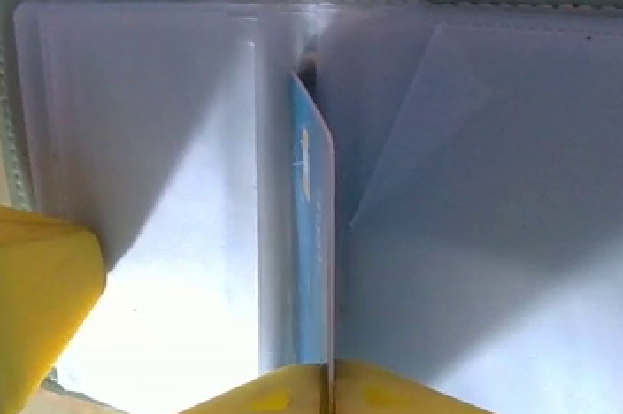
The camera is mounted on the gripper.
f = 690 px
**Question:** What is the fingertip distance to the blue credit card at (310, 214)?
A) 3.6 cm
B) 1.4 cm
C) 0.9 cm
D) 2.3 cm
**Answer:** A

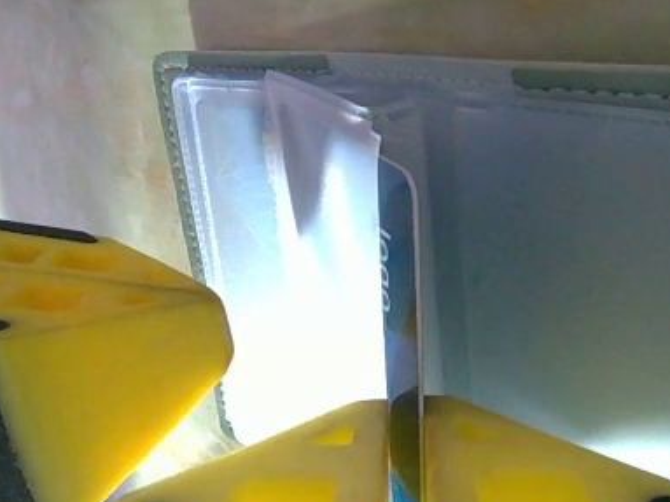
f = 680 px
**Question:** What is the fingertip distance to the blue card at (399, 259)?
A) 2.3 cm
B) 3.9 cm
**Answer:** A

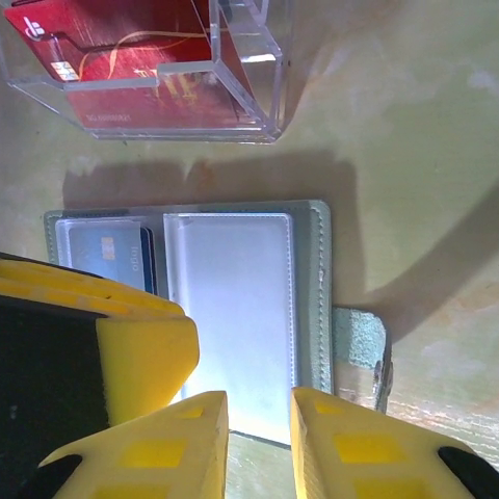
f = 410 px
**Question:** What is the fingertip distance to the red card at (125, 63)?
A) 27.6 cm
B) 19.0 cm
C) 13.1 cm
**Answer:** C

